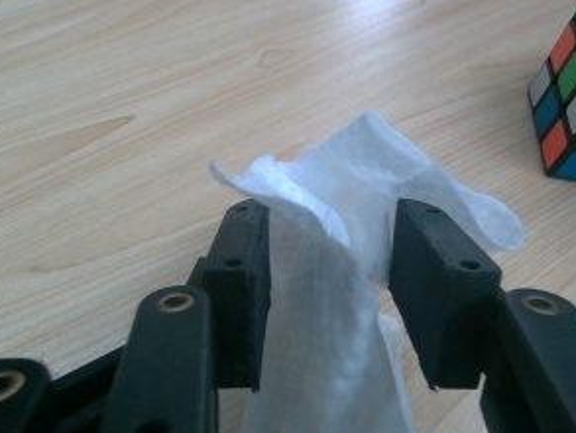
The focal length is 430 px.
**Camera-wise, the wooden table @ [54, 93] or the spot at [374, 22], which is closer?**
It looks like the wooden table @ [54, 93] is nearer.

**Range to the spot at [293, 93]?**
Looks like 19.5 centimeters.

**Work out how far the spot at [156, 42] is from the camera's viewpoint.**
It's 21.2 centimeters away.

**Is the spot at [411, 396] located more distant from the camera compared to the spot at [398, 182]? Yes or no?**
Yes.

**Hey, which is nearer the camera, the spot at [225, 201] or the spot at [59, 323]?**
It's the spot at [59, 323].

